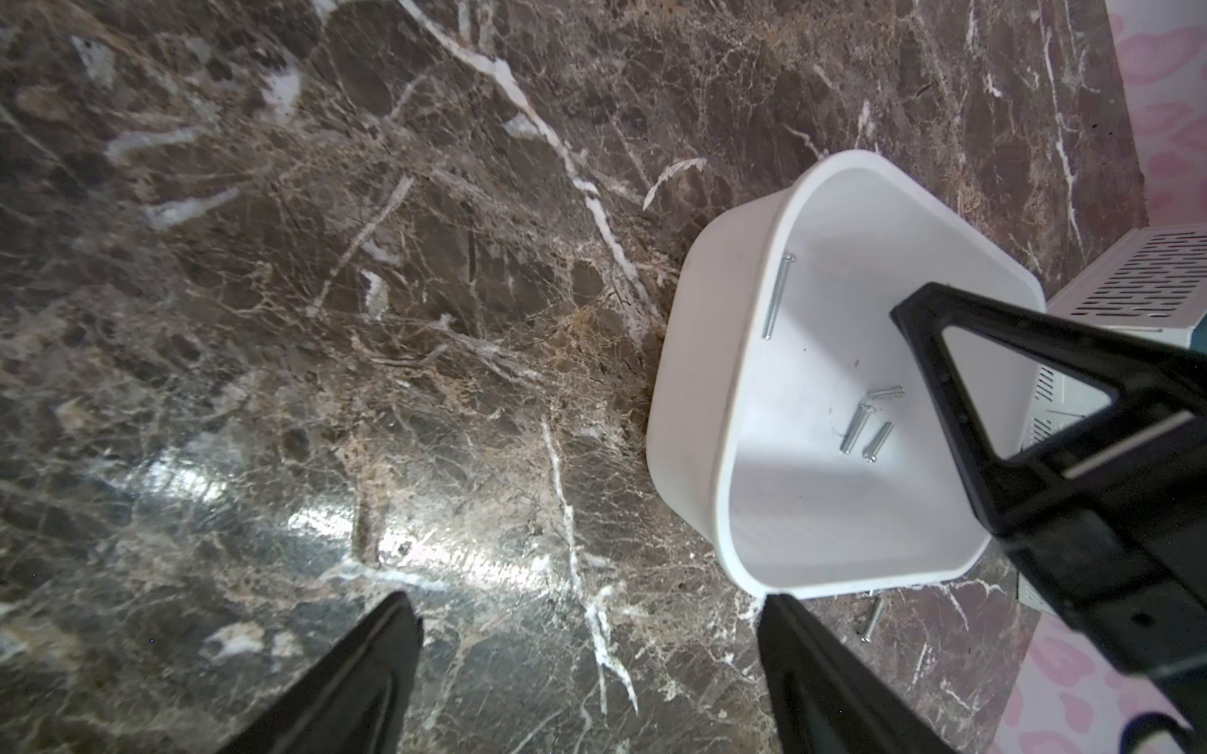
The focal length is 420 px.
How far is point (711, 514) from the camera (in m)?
0.14
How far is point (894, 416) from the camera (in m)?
0.27
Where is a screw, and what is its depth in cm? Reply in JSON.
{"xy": [865, 409], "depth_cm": 26.6}
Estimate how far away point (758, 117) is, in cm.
21.0
